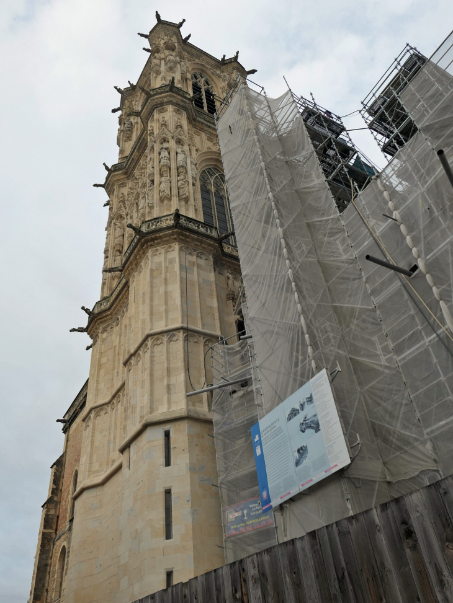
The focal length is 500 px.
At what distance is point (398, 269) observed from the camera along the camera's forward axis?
9352mm

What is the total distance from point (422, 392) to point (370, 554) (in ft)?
17.6

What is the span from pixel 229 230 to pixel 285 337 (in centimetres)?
1185

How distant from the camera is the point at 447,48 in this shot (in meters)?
11.6

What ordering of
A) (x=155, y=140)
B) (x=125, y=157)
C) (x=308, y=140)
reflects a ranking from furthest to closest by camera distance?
(x=125, y=157) > (x=155, y=140) > (x=308, y=140)

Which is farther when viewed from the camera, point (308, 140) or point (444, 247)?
point (308, 140)

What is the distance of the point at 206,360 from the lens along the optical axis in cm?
1526

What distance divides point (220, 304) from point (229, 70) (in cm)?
2175

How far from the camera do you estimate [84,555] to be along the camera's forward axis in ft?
48.7

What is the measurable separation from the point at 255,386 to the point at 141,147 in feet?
58.6

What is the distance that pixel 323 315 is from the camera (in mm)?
11062

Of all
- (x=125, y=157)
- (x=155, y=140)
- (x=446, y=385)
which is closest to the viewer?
(x=446, y=385)

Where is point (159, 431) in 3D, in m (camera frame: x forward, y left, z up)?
(13.49, 1.78, -3.47)

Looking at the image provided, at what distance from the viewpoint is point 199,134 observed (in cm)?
2536

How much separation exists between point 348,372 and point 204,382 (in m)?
5.56

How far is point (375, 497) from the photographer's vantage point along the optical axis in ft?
27.6

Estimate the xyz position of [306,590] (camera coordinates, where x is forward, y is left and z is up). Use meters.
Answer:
(4.39, -0.69, -2.52)

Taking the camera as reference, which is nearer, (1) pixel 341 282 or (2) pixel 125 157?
(1) pixel 341 282

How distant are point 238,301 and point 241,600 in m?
13.9

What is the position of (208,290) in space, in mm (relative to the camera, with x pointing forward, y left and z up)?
(17328, 629, 362)

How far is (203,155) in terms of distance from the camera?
79.3ft

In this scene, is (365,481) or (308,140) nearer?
(365,481)

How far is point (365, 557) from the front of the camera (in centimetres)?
409
